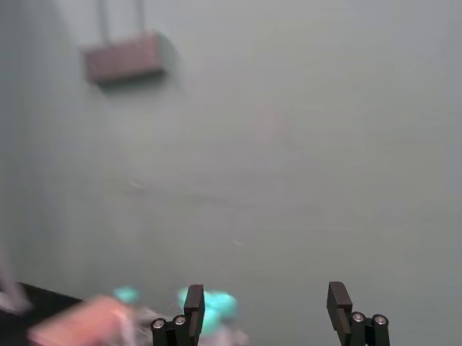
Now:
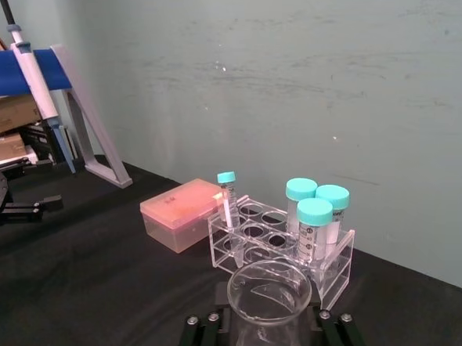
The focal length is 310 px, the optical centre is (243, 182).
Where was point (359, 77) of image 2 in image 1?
[252, 192]
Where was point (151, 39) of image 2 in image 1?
[66, 156]
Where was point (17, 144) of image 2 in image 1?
out of view
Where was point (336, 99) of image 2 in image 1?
[236, 210]
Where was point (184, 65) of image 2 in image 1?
[98, 180]
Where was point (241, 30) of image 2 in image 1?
[152, 152]
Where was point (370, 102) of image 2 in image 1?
[264, 213]
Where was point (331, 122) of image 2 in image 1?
[234, 230]
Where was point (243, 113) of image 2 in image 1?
[155, 224]
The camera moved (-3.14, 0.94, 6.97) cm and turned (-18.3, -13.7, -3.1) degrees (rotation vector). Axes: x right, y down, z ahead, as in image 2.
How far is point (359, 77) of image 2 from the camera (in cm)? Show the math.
Same point in image 1: (252, 192)
Lens distortion: small
Corrected for the turn = (252, 192) rotated by (18.3, 13.7, 3.1) degrees = (333, 91)
Disparity in x = 333 - 359 = -26 px
Pixels from centre = 333 - 243 = 90 px
Depth = (focal length * move right - pixels from centre * move ahead) / disparity = (310 * (-3.14) - 90 * 6.97) / (-26) = (-973.4 - 627.3) / (-26) = -1600.7 / (-26) = 61.6 cm
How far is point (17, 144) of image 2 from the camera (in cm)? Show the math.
Same point in image 1: out of view, so can't triangulate
Estimated depth ~ 155.5 cm
